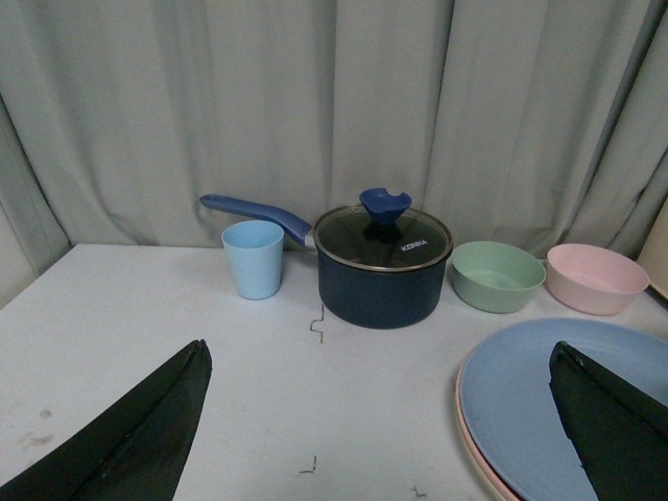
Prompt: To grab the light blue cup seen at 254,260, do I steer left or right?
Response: left

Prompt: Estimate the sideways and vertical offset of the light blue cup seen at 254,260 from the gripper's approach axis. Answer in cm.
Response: left by 10.4 cm, down by 18.6 cm

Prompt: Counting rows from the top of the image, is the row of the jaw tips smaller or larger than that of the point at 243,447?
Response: smaller

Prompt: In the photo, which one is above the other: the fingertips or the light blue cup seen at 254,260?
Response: the light blue cup seen at 254,260

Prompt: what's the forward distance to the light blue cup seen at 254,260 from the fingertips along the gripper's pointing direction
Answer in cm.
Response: around 35.6 cm

